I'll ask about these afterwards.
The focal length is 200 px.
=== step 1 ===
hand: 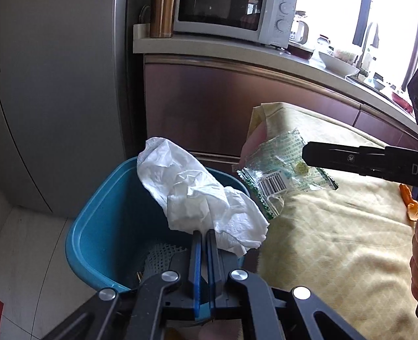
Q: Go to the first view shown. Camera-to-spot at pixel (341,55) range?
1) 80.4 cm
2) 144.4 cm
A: 1)
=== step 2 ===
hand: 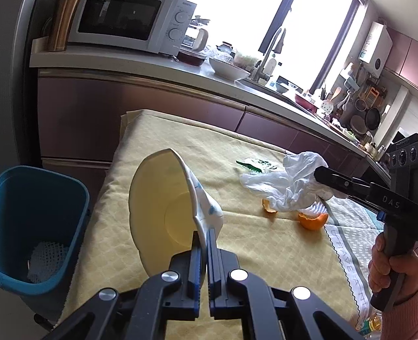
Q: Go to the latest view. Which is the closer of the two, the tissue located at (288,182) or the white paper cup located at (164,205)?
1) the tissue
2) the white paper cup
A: 2)
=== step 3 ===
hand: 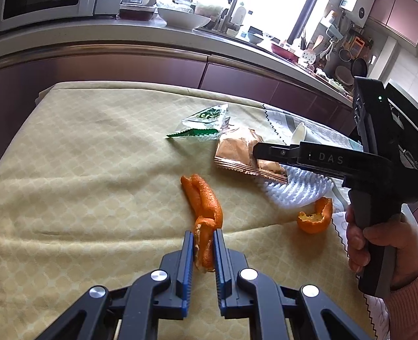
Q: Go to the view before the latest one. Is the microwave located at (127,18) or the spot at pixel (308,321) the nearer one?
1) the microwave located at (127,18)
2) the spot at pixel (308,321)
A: 2)
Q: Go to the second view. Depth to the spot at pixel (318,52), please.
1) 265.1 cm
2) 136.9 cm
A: 2)
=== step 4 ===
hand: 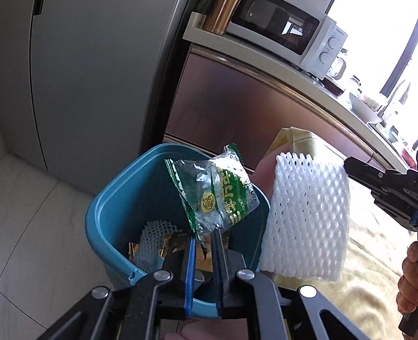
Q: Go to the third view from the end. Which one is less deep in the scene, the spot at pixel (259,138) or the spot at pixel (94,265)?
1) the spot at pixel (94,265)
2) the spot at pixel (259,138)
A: 1)
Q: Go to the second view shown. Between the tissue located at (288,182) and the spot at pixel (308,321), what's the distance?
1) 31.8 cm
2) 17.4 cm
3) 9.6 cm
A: 2)
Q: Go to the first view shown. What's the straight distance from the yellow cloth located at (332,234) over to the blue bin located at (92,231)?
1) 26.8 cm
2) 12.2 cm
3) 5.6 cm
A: 1)
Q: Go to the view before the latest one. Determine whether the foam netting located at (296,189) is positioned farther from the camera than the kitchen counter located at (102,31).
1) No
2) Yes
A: 1)
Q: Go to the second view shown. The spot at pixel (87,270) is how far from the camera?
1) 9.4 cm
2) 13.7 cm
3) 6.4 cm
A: 2)
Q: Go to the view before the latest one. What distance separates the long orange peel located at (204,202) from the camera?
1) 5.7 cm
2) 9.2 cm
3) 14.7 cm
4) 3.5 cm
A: 3)
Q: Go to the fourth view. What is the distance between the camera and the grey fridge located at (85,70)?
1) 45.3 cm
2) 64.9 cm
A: 1)
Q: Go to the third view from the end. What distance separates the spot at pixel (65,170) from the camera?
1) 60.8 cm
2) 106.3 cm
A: 1)
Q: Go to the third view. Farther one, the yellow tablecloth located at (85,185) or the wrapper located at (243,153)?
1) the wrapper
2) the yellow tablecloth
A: 1)
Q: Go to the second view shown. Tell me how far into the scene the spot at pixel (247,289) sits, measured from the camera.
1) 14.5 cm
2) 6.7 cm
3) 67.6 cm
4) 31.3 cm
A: 2)
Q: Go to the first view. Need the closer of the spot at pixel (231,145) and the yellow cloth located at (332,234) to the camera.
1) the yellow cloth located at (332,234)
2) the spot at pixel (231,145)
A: 1)
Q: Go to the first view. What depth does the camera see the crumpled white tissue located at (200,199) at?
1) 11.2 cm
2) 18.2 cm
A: 1)
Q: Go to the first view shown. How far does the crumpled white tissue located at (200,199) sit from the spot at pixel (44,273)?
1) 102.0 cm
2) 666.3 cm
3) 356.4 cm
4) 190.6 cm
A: 1)
